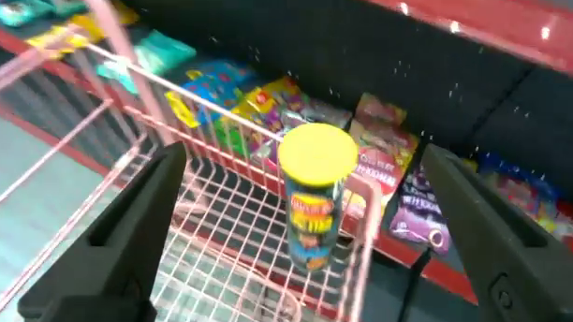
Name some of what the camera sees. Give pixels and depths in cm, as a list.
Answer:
- yellow-lidded can (314, 213): 29.3 cm

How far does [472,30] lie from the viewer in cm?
27.1

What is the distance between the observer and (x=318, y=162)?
265 mm

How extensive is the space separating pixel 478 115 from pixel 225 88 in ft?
1.832

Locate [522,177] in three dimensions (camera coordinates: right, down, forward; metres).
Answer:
(0.502, 0.035, 0.645)

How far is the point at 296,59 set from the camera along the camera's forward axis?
747 mm

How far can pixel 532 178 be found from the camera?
64.7cm

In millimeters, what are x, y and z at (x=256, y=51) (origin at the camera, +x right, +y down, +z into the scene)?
(-78, -281, 787)

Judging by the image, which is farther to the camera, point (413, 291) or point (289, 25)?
point (413, 291)

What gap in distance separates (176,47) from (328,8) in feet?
1.342

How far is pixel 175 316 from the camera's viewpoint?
0.878 metres

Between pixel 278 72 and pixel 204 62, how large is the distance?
7.70 inches

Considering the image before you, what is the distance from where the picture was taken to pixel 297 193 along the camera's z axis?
27.4 cm

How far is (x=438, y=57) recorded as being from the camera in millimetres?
595

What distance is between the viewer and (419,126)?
71.7cm

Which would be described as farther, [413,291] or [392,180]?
[413,291]

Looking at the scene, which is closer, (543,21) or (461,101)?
(543,21)

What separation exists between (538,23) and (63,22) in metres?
1.051
